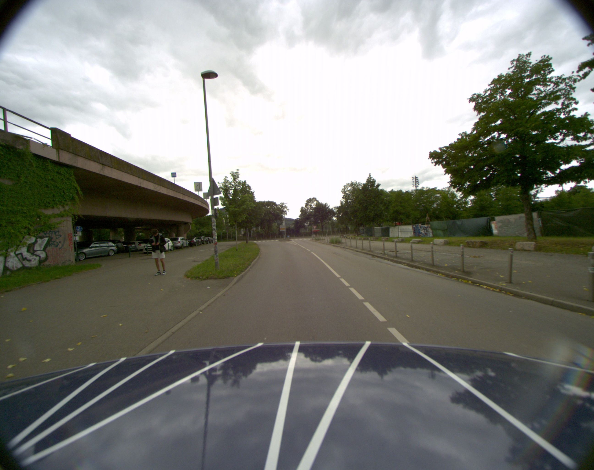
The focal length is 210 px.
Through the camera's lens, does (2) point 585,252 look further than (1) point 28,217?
No

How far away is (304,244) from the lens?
29236 mm

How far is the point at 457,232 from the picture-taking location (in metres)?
21.3

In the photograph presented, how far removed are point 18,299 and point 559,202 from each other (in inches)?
3825

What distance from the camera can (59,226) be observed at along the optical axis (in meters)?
10.7

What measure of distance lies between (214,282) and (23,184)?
400 inches

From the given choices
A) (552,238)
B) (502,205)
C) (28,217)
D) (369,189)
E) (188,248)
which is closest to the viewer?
(28,217)

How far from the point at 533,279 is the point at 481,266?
2.34 meters

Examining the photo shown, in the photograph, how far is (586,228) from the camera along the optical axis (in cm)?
1233

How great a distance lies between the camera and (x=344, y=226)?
261 feet

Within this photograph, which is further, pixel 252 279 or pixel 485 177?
pixel 485 177

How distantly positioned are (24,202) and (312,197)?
70155 millimetres

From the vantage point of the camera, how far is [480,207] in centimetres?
5697

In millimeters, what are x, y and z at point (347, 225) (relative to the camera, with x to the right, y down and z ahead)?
(17560, -4185, 74901)

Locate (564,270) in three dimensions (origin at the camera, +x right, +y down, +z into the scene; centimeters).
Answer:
(869, 109, 681)

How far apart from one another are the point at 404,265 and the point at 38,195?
17.4m

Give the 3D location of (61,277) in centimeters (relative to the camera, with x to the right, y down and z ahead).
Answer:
(-987, 167, 871)

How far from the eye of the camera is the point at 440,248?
47.8ft

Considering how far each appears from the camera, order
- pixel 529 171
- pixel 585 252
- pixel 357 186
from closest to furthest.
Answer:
pixel 585 252
pixel 529 171
pixel 357 186

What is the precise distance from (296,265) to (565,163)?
49.9 ft

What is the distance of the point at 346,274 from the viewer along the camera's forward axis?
27.2 feet

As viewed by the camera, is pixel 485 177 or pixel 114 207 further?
pixel 114 207

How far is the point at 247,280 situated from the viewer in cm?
795
